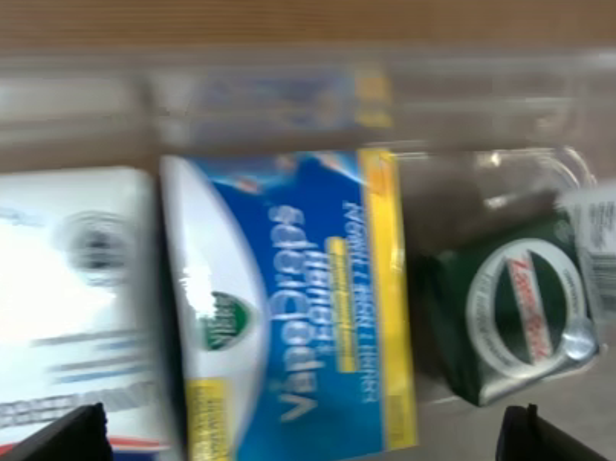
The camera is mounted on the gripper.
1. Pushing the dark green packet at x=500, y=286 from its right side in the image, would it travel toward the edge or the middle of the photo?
the middle
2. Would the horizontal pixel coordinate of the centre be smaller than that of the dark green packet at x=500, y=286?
yes
